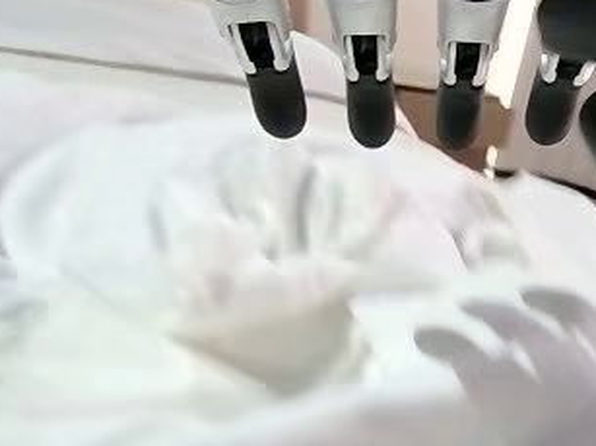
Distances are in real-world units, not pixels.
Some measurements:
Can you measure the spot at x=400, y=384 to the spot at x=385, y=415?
1.0 cm
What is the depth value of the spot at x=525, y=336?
17.8 cm
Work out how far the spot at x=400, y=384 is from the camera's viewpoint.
16.2 cm
